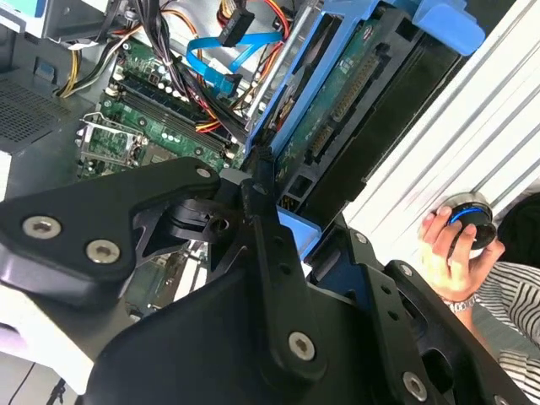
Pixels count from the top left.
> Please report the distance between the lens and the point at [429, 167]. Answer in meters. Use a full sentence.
The distance between the lens and the point at [429, 167] is 0.443 meters.
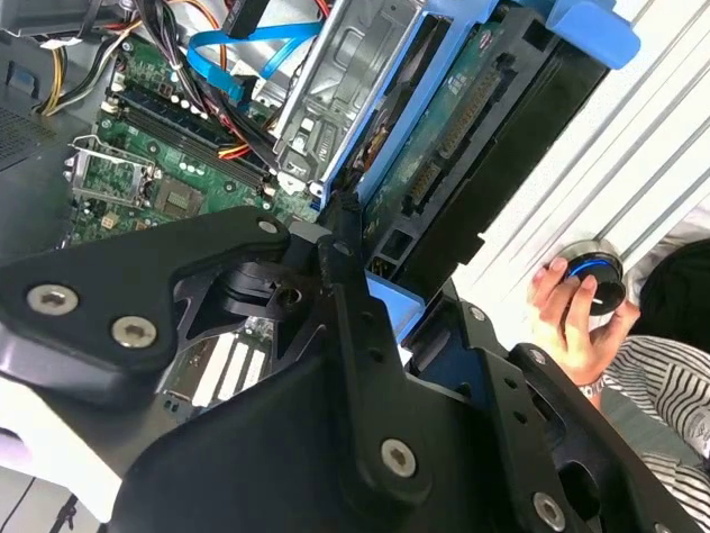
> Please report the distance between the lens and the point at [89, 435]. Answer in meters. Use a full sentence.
The distance between the lens and the point at [89, 435] is 0.060 meters.
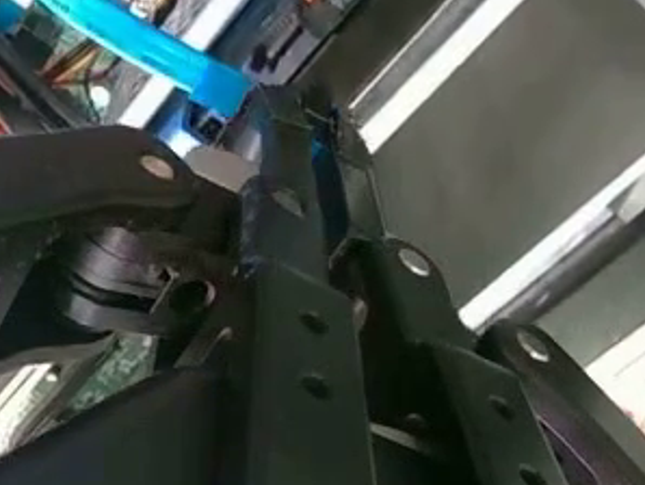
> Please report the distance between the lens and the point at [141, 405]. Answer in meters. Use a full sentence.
The distance between the lens and the point at [141, 405] is 0.078 meters.
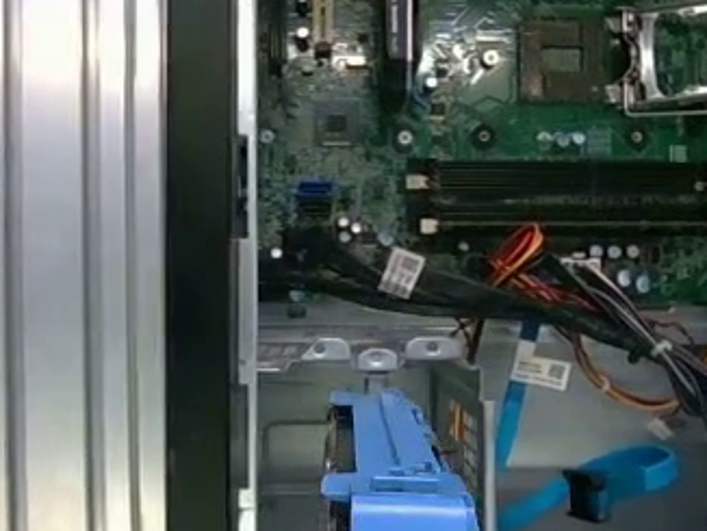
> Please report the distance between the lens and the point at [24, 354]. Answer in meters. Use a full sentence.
The distance between the lens and the point at [24, 354] is 0.428 meters.
